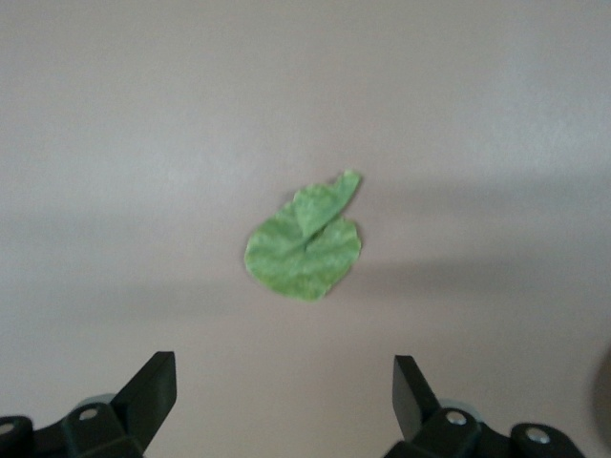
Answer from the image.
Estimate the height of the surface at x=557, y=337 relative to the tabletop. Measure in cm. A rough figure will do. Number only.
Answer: 0
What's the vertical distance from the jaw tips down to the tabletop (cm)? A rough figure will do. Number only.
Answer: 22
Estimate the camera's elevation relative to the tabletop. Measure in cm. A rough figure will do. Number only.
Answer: 37
